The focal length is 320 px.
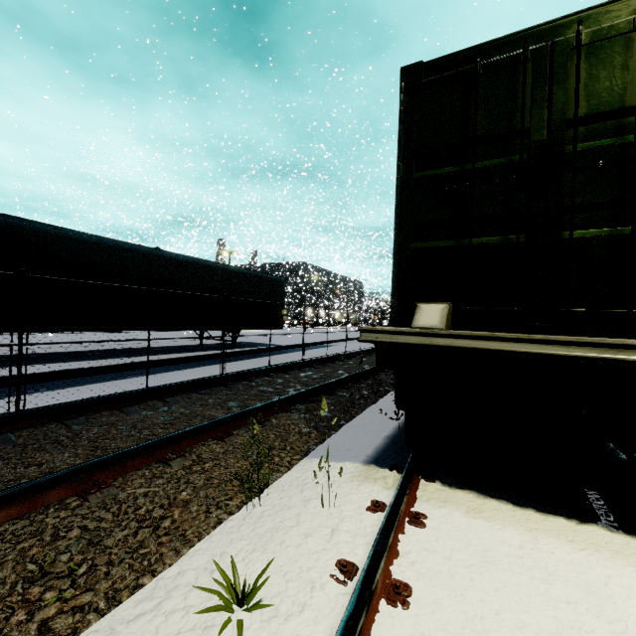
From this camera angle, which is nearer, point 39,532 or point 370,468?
point 39,532

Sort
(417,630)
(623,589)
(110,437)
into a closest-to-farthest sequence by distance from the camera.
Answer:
1. (417,630)
2. (623,589)
3. (110,437)

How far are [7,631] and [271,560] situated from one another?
1.29 metres

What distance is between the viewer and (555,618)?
162 cm

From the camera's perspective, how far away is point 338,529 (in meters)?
2.20

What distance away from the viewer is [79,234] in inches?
358

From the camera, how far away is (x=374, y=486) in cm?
277

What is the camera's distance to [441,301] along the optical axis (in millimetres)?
3066

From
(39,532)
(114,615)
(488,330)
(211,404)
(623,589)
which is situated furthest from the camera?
(211,404)

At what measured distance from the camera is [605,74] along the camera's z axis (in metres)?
2.53

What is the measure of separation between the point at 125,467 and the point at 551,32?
210 inches

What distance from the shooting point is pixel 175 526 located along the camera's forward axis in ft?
7.77

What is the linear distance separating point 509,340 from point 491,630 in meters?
1.69

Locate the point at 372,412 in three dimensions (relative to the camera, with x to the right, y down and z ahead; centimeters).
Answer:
(92, 161, 539)

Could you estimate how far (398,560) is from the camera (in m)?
1.93

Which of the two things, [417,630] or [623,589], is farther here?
[623,589]

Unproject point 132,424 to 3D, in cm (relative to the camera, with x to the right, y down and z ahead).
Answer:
(-247, 142, 424)

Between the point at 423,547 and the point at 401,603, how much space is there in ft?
1.63

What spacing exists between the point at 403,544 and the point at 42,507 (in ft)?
8.66

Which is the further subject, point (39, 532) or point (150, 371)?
point (150, 371)

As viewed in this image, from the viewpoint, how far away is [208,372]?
30.0ft

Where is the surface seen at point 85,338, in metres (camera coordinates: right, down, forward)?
(-14.15, 1.24, 19.39)

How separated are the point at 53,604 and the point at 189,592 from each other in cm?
72
